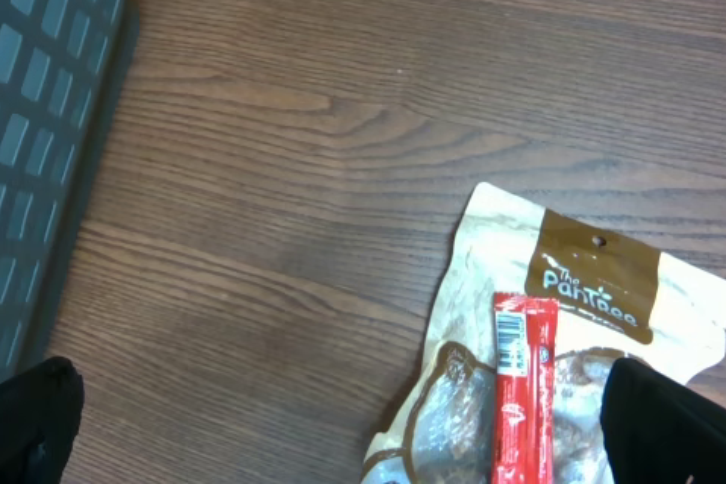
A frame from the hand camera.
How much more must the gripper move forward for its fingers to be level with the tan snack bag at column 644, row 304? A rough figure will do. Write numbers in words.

Fifteen centimetres.

